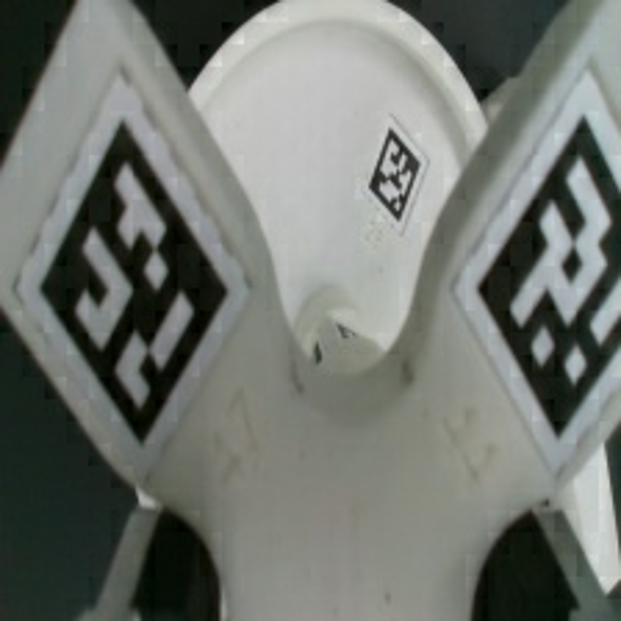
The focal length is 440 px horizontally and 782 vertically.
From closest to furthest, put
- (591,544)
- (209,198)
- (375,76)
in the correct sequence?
1. (209,198)
2. (375,76)
3. (591,544)

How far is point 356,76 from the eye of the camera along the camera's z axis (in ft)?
0.708

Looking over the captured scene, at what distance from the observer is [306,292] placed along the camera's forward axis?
0.226 m

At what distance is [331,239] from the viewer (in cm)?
22.5

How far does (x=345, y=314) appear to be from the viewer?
23.0 cm

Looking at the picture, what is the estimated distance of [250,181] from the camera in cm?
21.5

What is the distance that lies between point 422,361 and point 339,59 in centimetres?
16.4

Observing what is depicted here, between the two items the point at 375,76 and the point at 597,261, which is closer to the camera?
the point at 597,261

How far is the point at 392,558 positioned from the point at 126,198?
0.052m

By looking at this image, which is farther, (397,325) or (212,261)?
(397,325)

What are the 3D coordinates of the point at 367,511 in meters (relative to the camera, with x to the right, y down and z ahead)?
(0.009, 0.019, 0.073)

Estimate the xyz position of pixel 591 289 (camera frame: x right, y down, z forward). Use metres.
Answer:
(0.039, -0.001, 0.063)

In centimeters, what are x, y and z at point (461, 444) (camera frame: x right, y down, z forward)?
(2.3, 1.2, 6.9)

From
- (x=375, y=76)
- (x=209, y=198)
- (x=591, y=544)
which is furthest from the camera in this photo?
(x=591, y=544)

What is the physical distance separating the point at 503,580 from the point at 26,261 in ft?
0.252

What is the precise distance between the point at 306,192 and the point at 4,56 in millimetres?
140

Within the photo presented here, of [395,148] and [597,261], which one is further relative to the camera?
[395,148]

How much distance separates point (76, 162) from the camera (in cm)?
5.9

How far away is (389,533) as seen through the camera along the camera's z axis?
73 millimetres

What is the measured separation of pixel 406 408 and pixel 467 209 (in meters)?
0.019

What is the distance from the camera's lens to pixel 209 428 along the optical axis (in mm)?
68

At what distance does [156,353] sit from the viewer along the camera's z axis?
0.213ft

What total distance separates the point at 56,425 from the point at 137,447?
0.599ft
